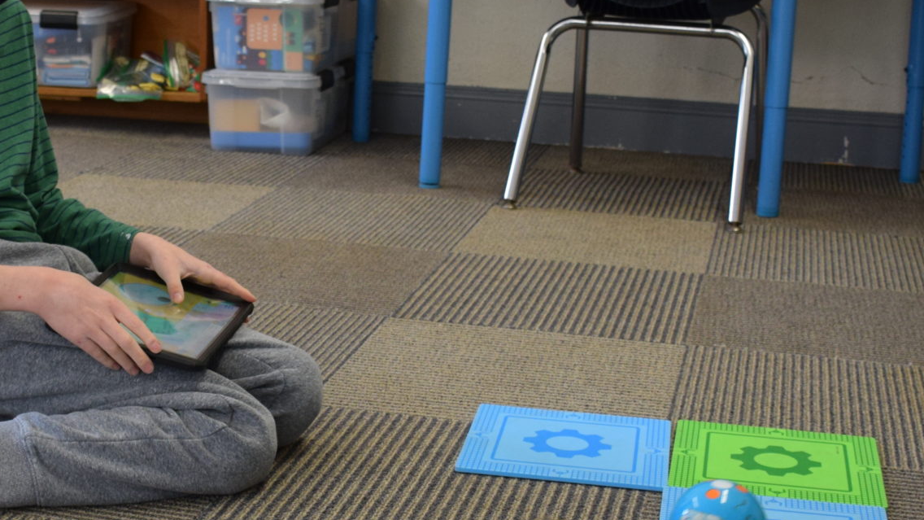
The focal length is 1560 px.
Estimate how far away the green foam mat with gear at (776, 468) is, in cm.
171.7
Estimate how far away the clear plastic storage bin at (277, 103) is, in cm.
353.5
